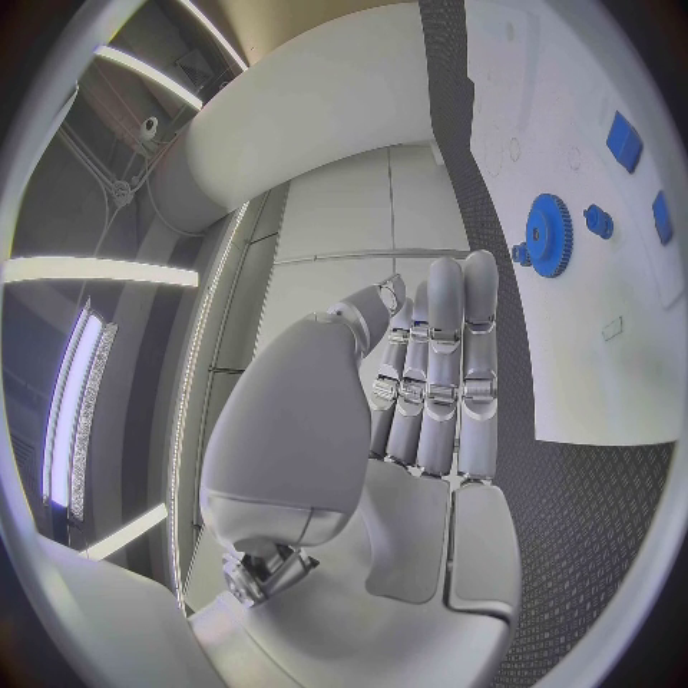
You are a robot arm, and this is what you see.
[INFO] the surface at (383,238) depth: 1.2 meters
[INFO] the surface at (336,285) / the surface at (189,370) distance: 1.3 meters
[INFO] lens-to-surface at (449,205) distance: 1.1 meters
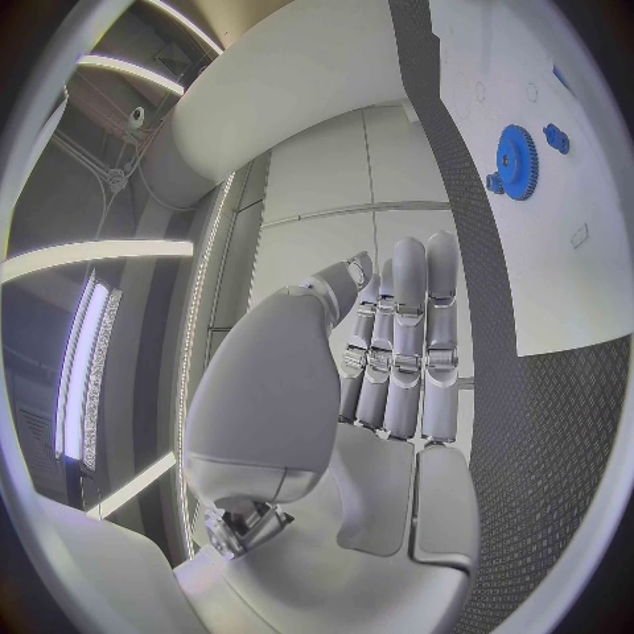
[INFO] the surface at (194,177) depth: 1.2 meters
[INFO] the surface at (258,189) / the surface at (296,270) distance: 1.3 meters
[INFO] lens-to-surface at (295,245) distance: 1.3 meters
